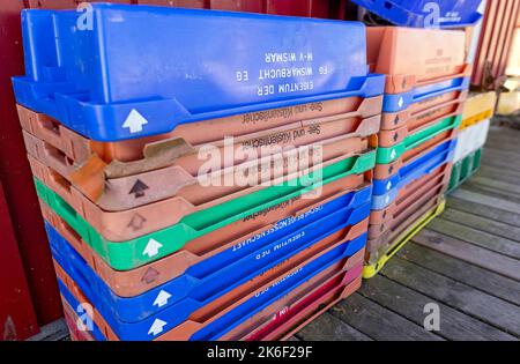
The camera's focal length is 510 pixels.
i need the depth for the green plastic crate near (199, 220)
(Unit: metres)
1.065 metres from the camera.
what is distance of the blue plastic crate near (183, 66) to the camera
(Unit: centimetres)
95.7 centimetres or so.
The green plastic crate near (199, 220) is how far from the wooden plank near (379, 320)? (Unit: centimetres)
Somewhere around 67.6 centimetres.
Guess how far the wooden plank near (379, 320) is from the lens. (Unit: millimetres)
Looks like 1446 millimetres.
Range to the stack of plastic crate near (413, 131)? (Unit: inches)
I'd say 63.8 inches.
